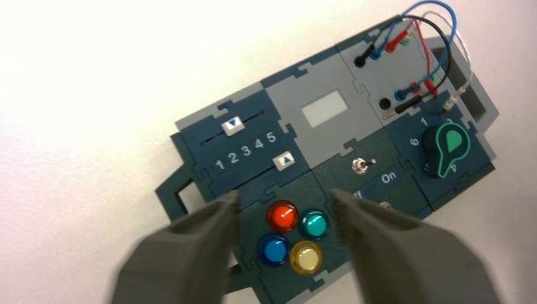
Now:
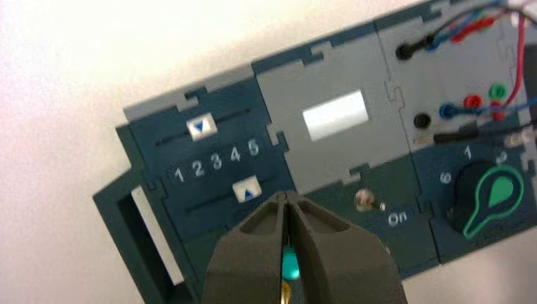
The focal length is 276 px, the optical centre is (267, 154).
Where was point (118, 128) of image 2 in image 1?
[172, 136]
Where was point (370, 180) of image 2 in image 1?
[360, 150]
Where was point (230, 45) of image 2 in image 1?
[236, 85]
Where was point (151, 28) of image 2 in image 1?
[178, 81]
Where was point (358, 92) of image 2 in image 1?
[336, 90]
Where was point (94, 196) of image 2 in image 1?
[156, 190]
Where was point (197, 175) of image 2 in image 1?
[233, 162]
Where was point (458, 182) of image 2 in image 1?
[424, 143]
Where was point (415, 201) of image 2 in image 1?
[398, 162]
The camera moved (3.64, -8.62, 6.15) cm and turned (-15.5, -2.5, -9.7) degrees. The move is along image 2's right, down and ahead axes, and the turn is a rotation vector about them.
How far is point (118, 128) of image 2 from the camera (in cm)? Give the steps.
In image 1: (172, 136)
Lens distortion: small
Without the rotation = (172, 136) rotated by (15.5, 2.5, 9.7) degrees = (191, 43)
Shift in y = 43 − 128 = -85 px
Pixels from centre = 43 − 154 = -111 px
Depth = (focal length × move down − pixels from centre × move ahead) / shift = (276 × (-8.62) − (-111) × 6.15) / (-85) = (-2379.12 − (-682.65)) / (-85) = -1696.47 / (-85) = 20.0 cm
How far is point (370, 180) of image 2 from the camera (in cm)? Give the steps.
In image 1: (360, 150)
Lens distortion: small
Without the rotation = (360, 150) rotated by (15.5, 2.5, 9.7) degrees = (383, 91)
Shift in y = 91 − 180 = -89 px
Pixels from centre = 91 − 154 = -63 px
Depth = (focal length × move down − pixels from centre × move ahead) / shift = (276 × (-8.62) − (-63) × 6.15) / (-89) = (-2379.12 − (-387.45)) / (-89) = -1991.67 / (-89) = 22.4 cm
